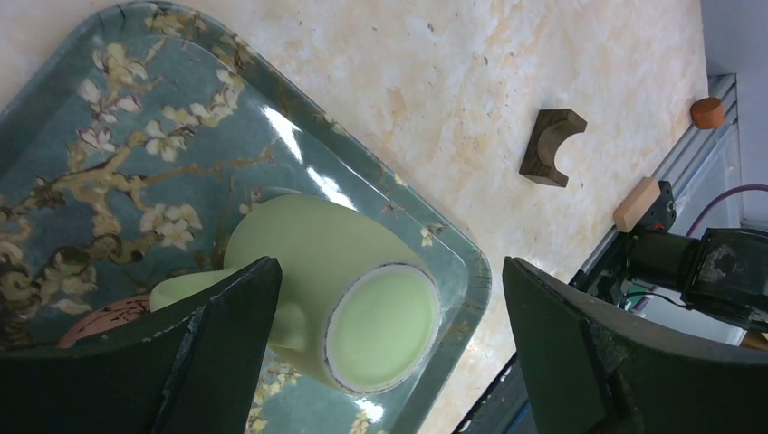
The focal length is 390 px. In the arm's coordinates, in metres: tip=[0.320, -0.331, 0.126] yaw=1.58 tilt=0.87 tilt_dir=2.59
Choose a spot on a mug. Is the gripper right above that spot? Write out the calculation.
Mug: at (344, 271)
Going straight down, the gripper lands at: (390, 267)
Error right in the image: about -0.020 m
Error up in the image: about 0.002 m
Image right, in the arm's axes = (cos(yaw), sin(yaw)) = (cos(1.58), sin(1.58)) = (-0.009, 1.000)
Image up, in the arm's axes = (-sin(yaw), cos(yaw)) = (-1.000, -0.009)
Move = error right * image right + error up * image up = -0.020 * (-0.009, 1.000) + 0.002 * (-1.000, -0.009) = (-0.002, -0.020) m
New position = tip + move = (0.320, -0.331) + (-0.002, -0.020) = (0.318, -0.351) m
Distance to move = sqrt((-0.002)^2 + (-0.020)^2) = 0.02010 m
Lined up (within 0.02 m)? 0.02010 >= 0.02, so no
